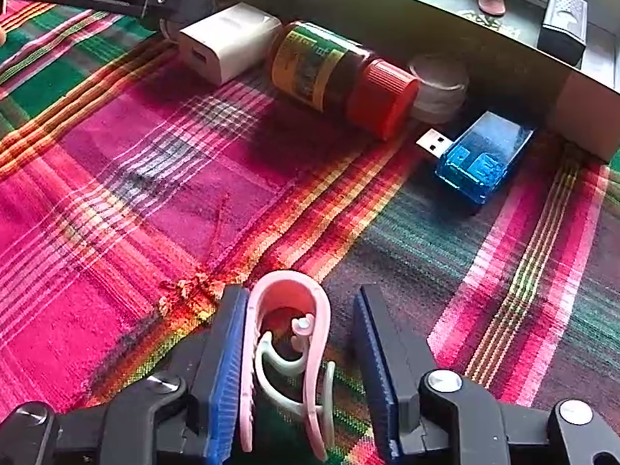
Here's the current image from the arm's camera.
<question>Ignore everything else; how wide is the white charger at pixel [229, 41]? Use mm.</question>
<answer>I'd put it at 48 millimeters.</answer>
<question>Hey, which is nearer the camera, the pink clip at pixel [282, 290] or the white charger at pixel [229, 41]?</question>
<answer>That's the pink clip.</answer>
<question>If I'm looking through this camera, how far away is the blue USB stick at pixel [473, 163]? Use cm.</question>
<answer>I'd say 14.8 centimeters.</answer>
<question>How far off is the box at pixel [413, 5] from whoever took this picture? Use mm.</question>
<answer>I'd say 178 millimeters.</answer>
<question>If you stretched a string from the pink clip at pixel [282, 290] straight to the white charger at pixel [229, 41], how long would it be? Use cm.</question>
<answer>They're about 11.7 centimeters apart.</answer>
